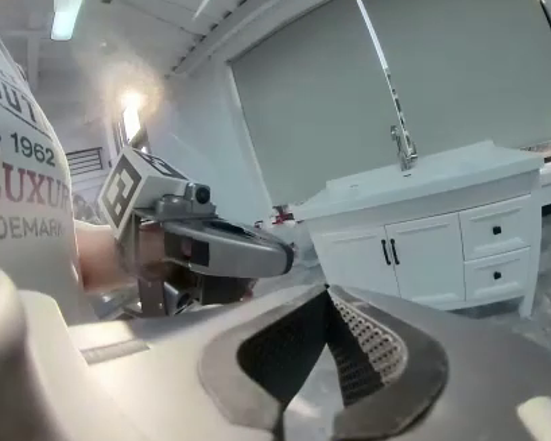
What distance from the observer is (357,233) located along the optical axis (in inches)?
32.70

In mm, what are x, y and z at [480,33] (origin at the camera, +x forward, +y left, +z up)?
(670, -1599, 1551)

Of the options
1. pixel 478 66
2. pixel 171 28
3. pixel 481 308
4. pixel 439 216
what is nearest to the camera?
pixel 439 216

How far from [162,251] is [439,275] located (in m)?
0.963

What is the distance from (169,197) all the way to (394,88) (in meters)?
1.957

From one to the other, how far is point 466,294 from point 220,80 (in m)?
3.028

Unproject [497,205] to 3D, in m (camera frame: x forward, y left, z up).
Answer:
(0.456, -0.786, 0.019)

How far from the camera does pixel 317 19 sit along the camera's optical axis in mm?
1452

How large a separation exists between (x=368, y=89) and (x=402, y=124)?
46.5 cm

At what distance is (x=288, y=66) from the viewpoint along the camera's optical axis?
1.838 metres

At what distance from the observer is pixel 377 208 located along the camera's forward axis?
0.721m

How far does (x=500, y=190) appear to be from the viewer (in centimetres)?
43.4

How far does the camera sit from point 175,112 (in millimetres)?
2897

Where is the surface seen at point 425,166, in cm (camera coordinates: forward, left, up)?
(83.5, -76.3, 26.5)

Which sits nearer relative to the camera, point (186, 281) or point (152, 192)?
point (152, 192)

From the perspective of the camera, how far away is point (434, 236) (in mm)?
648

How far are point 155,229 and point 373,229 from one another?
0.782 metres

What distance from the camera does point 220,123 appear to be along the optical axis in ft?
7.979

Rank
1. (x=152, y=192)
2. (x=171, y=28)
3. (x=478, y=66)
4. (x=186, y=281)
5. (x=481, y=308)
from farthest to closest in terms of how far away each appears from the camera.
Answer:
(x=171, y=28) > (x=478, y=66) > (x=481, y=308) > (x=186, y=281) > (x=152, y=192)

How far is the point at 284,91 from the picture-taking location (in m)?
1.979

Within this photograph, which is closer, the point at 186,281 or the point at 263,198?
the point at 186,281

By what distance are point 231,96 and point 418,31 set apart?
86.48 inches

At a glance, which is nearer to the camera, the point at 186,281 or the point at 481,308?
the point at 186,281
